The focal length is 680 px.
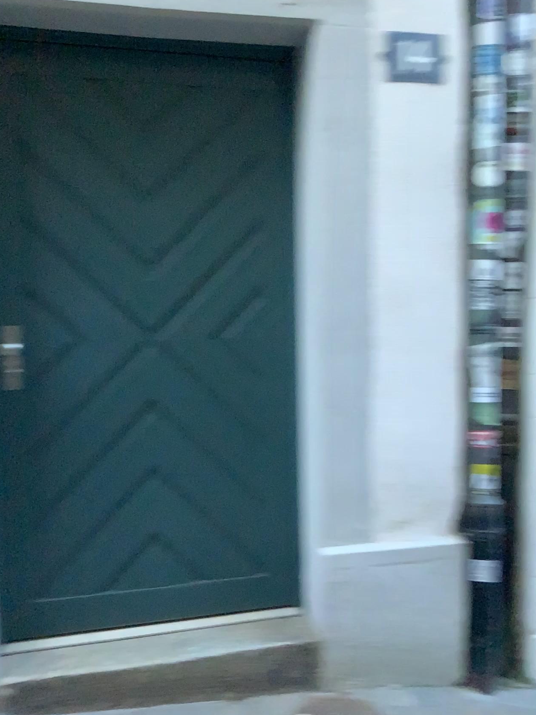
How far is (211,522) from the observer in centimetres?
245

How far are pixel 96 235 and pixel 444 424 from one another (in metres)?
1.39

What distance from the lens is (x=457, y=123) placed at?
2358 millimetres

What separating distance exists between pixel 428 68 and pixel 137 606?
208 centimetres

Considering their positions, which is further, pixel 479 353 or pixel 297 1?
pixel 479 353

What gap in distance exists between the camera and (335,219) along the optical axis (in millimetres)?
2355

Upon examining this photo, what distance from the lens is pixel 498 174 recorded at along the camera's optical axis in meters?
2.29

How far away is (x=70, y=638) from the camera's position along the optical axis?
224cm

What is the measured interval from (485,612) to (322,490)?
2.29 feet

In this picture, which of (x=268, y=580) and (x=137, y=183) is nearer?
(x=137, y=183)

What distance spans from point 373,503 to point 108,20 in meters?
1.79

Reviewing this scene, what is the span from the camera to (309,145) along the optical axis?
235 centimetres

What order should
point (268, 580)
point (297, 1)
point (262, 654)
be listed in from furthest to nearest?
point (268, 580) > point (262, 654) > point (297, 1)

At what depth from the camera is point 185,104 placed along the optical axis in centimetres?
234

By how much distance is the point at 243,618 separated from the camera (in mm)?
2425

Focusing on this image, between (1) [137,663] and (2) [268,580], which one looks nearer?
(1) [137,663]

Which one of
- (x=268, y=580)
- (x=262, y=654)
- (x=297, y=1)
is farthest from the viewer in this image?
(x=268, y=580)

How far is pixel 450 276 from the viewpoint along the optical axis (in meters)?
2.42

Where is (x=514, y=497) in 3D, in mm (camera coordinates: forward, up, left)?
(2381, -485, -856)

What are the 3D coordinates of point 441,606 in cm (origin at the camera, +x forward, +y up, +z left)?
(237, -86, -60)

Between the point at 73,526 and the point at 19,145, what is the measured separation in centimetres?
128

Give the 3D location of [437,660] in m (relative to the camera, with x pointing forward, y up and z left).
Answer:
(2.36, -1.04, -0.58)

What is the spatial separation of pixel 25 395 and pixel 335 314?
1081mm
